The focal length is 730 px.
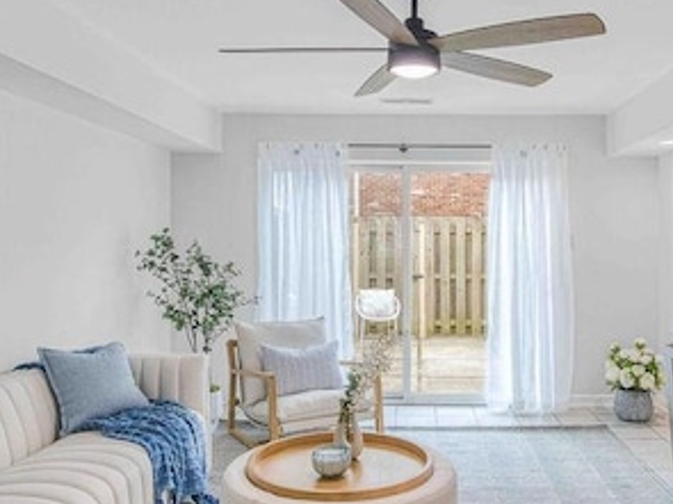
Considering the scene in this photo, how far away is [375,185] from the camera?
619cm

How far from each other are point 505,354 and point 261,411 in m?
2.07

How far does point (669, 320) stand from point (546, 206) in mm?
1334

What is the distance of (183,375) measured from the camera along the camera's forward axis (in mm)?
4186

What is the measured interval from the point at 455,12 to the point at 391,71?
60 centimetres

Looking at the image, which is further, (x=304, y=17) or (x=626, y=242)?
(x=626, y=242)

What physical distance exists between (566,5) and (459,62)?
2.11 feet

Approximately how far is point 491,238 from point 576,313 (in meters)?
0.95

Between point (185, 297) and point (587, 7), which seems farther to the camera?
point (185, 297)

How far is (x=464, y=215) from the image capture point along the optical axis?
6.13m

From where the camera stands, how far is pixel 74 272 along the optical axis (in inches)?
182

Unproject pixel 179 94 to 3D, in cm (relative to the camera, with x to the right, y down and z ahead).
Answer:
(-103, -105, 515)

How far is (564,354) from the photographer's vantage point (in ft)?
19.0

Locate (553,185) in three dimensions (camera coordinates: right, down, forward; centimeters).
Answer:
(177, -54, 579)

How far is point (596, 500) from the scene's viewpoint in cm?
381

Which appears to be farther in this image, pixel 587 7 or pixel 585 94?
pixel 585 94

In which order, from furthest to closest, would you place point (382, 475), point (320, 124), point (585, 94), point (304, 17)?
1. point (320, 124)
2. point (585, 94)
3. point (304, 17)
4. point (382, 475)

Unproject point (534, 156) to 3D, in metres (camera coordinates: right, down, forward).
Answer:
(1.62, -0.78, 5.80)

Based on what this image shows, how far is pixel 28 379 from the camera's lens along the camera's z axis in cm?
370

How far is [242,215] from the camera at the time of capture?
6.10 m

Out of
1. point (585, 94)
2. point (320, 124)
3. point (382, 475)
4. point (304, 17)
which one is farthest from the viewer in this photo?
point (320, 124)

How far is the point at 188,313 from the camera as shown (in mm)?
5557

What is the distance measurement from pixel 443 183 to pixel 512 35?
3.59 metres
